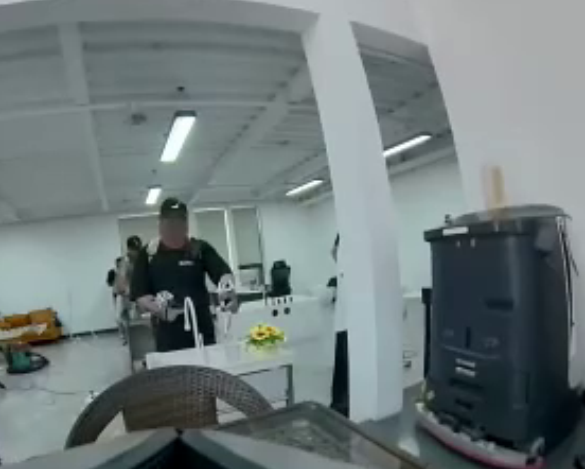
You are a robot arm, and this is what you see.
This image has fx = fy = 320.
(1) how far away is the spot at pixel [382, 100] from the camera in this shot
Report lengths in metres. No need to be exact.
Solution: 3.67 metres.
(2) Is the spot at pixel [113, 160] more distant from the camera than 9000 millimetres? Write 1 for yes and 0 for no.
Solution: 0
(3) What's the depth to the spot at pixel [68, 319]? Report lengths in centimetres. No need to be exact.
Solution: 385 centimetres.
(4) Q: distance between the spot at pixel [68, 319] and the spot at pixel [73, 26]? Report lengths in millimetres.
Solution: 4137 millimetres.
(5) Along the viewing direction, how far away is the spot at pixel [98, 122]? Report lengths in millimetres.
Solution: 2655 millimetres.
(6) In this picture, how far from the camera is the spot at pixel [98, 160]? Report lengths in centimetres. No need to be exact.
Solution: 330 centimetres.
